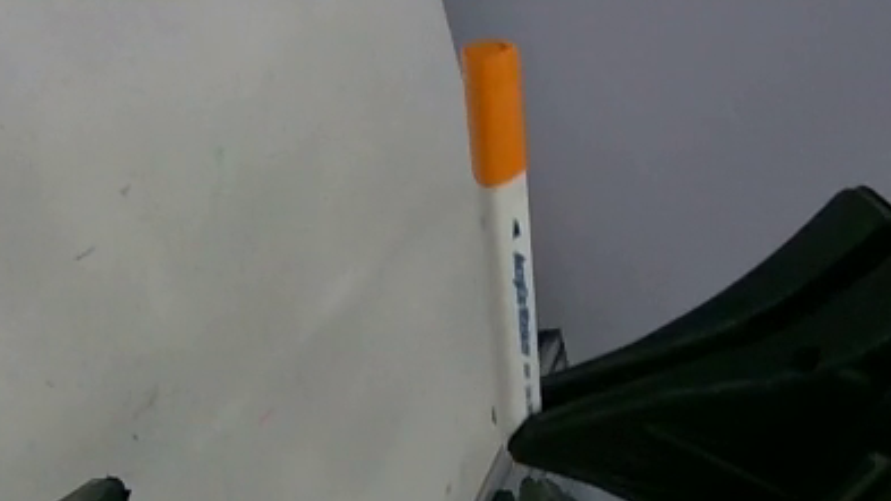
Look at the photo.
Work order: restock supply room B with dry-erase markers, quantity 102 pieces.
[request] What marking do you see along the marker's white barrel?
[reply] Dark blue printed lettering
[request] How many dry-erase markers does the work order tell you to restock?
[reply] 102 pieces
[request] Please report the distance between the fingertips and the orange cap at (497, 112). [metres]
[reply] 0.091
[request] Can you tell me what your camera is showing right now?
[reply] A dark gripper is at the lower end of a white marker with an orange cap, near the edge of a pale, lightly marked surface with a grey area beyond it.
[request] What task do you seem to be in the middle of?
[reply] I seem to be picking up or placing a marker at the edge of a white surface.
